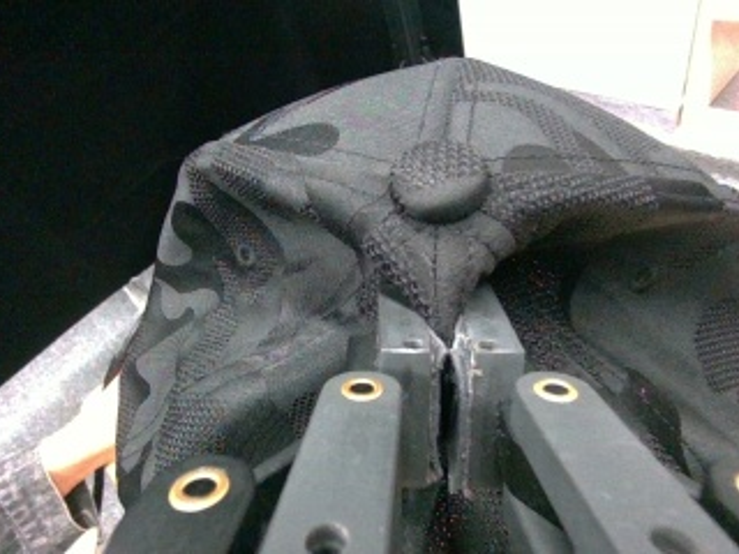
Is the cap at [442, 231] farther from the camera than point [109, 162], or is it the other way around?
Point [109, 162].

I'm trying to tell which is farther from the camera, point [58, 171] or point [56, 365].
Point [56, 365].

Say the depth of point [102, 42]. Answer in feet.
Roughly 3.9 ft.

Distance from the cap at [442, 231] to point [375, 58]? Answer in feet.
Roughly 5.7 ft.

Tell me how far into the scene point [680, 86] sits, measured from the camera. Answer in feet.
Roughly 4.5 ft.

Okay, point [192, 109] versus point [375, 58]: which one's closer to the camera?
Point [192, 109].

